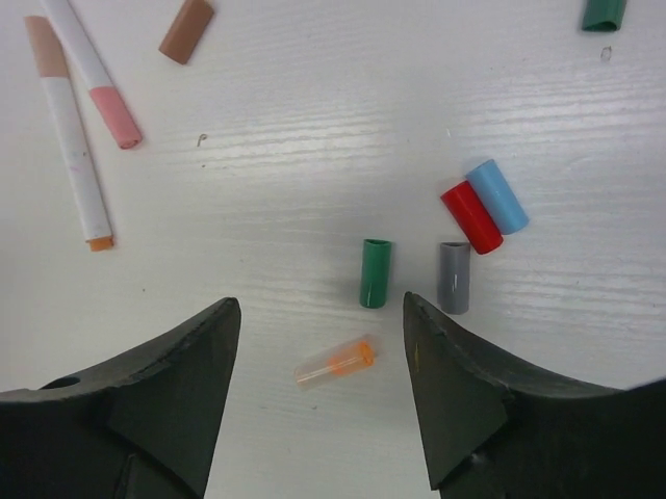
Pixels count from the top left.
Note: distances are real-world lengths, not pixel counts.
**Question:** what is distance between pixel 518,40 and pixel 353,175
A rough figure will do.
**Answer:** About 85mm.

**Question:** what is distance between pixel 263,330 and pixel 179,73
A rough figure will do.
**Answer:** About 135mm.

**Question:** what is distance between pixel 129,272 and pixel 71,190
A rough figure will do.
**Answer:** About 57mm.

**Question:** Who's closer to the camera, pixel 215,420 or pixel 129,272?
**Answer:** It's pixel 215,420.

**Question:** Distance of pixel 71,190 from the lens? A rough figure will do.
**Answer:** That's 229mm.

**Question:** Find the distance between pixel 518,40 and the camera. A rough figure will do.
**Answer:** Around 160mm.

